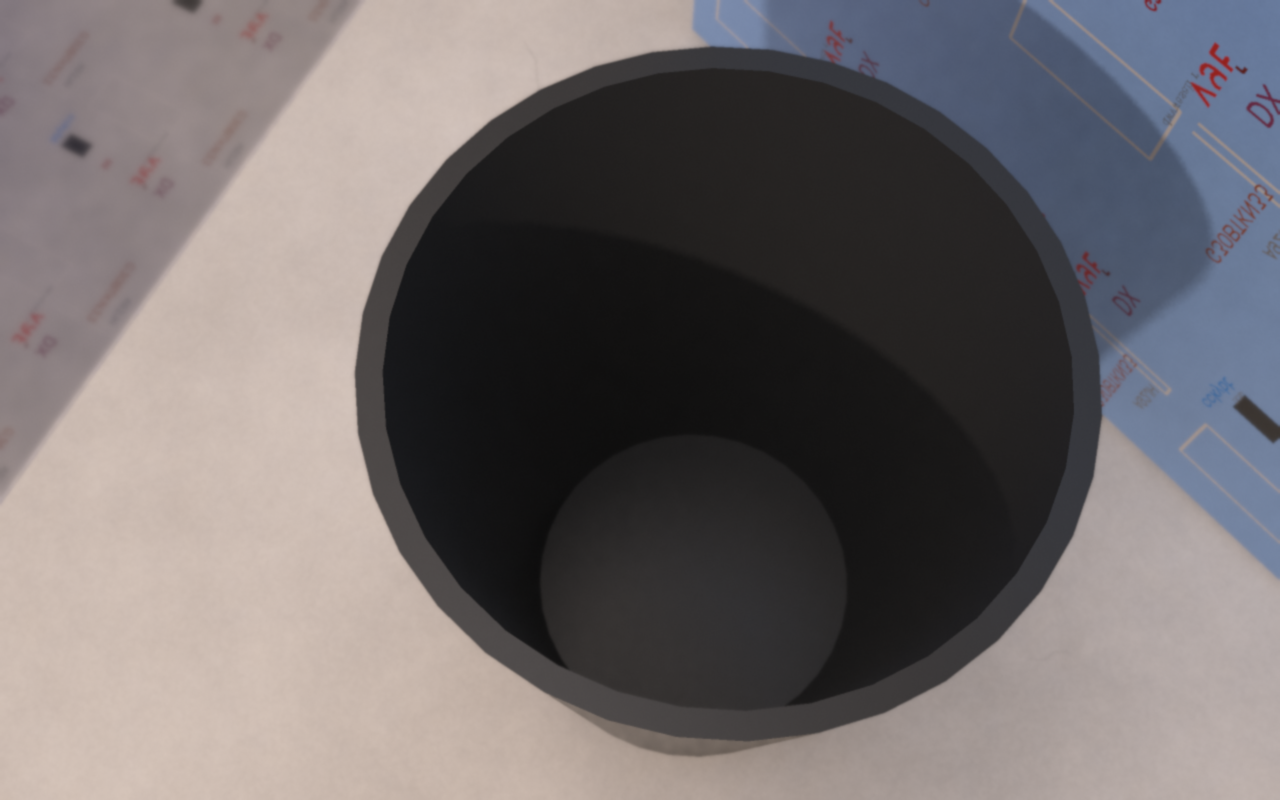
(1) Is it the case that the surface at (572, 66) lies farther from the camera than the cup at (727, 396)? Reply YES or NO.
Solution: YES
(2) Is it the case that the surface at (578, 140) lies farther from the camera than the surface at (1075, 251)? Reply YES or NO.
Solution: NO
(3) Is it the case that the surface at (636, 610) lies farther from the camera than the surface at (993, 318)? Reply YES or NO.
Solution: YES
